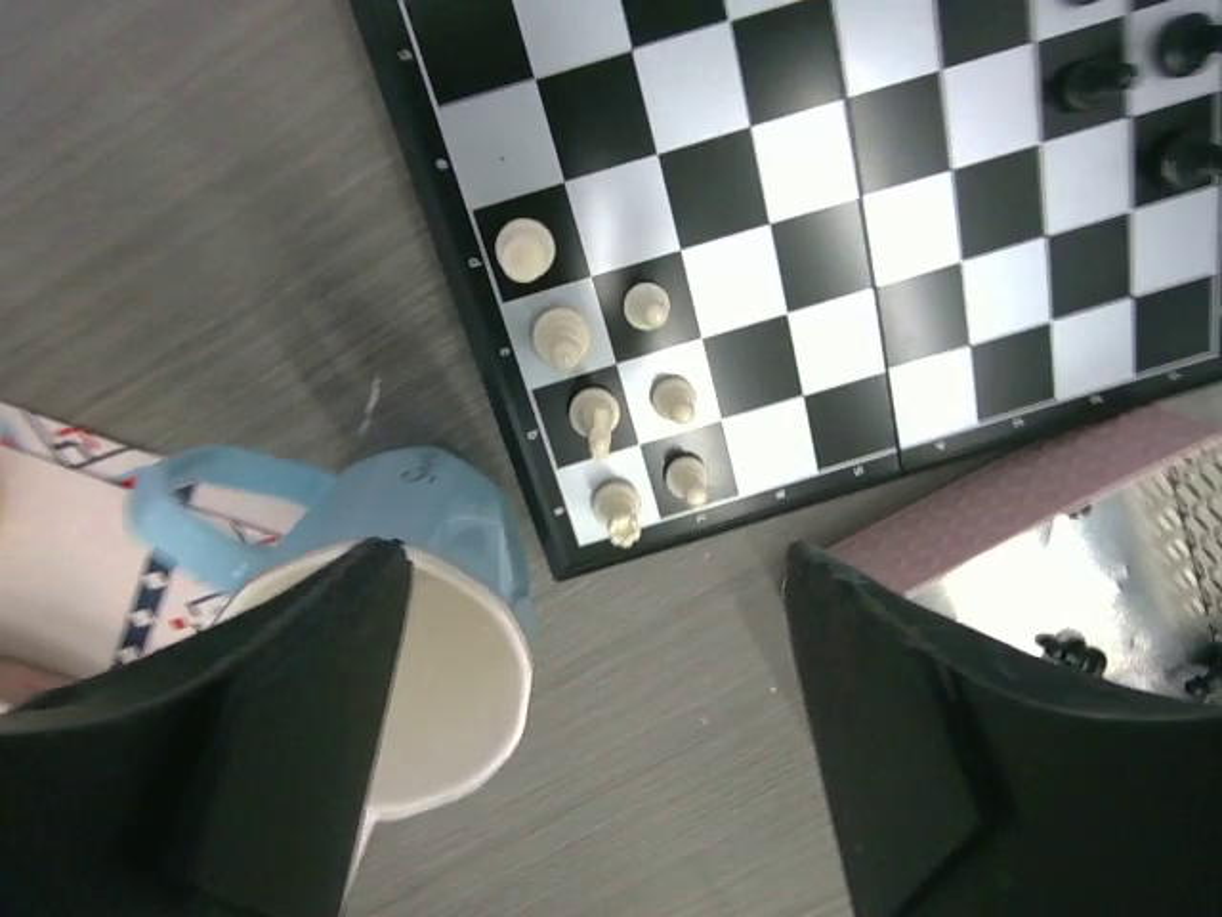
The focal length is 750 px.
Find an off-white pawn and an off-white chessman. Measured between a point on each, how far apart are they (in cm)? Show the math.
Off-white pawn: pixel (562, 333), depth: about 25.6 cm
Off-white chessman: pixel (617, 501), depth: about 27.6 cm
Difference in the image plane: about 6.1 cm
Depth difference = 27.6 - 25.6 = 2.0 cm
Distance = sqrt(difference in the image plane^2 + depth difference^2) = sqrt(6.1^2 + 2.0^2) = 6.4 cm
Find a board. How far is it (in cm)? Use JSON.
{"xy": [923, 266], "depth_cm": 26.4}
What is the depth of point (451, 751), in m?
0.207
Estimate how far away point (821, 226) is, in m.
0.256
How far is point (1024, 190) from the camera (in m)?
0.257
